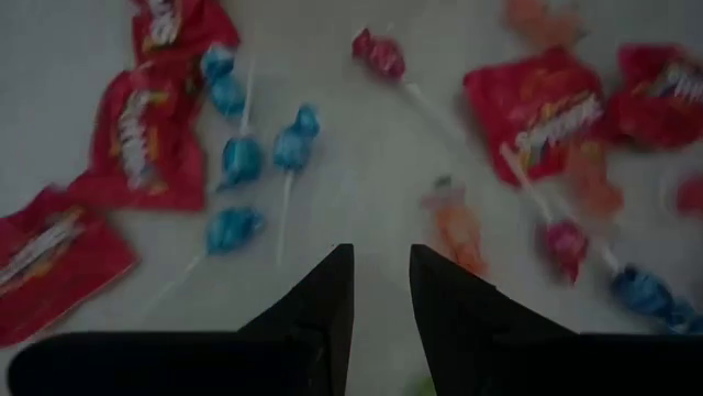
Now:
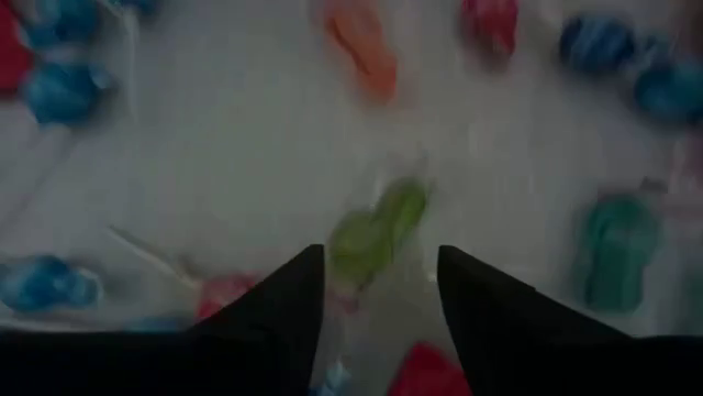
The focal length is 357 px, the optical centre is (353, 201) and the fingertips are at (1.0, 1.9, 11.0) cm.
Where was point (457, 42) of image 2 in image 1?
[532, 254]
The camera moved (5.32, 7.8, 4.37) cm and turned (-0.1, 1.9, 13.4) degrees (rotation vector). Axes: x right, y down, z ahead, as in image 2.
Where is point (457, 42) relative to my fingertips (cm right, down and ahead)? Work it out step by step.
Match in image 1: (532, 254)
Lens distortion: small
With the camera's turn undone = (532, 254) rotated by (0.1, -1.9, -13.4) degrees = (525, 212)
Parallax in y = 212 - 42 = 170 px
Pixels from centre = 212 - 201 = 11 px
Depth = (focal length · move down - pixels from centre · move ahead) / parallax = (357 · 7.8 - 11 · 4.37) / 170 = (2784.6 - 48.07) / 170 = 2736.53 / 170 = 16.1 cm
Right of the camera = (x - centre x) · depth / focal length = (457 - 353) · 16.1 / 357 = 4.7 cm
Down from the camera = (y - centre y) · depth / focal length = (42 - 201) · 16.1 / 357 = -7.2 cm
Offset = (right, down, depth) - fingertips = (4.7, -7.2, 16.1) - (1.0, 1.9, 11.0) = (3.7, -9.1, 5.1) cm
Would closing now pinch that exact spot? no
